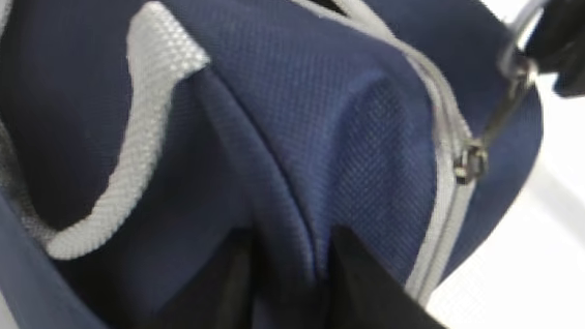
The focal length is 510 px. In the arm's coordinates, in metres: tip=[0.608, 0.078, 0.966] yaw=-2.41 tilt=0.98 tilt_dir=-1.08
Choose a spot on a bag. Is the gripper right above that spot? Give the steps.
Bag: pixel (185, 89)
Going straight down, the gripper lands at: (295, 288)
Gap right in the picture ≈ -0.034 m
Gap up in the picture ≈ 0.034 m
Picture right, in the arm's axes = (cos(yaw), sin(yaw)) = (cos(-2.41), sin(-2.41)) = (-0.744, -0.668)
Picture up, in the arm's axes = (-sin(yaw), cos(yaw)) = (0.668, -0.744)
Move = gap right × picture right + gap up × picture up = -0.034 × (-0.744, -0.668) + 0.034 × (0.668, -0.744) = (0.048, -0.003) m
Goal = tip + move = (0.608, 0.078) + (0.048, -0.003) = (0.656, 0.075) m
Distance to move = √(0.048² + (-0.003)²) = 0.048 m
Lined up (within 0.02 m)? 0.048 ≥ 0.02, so no
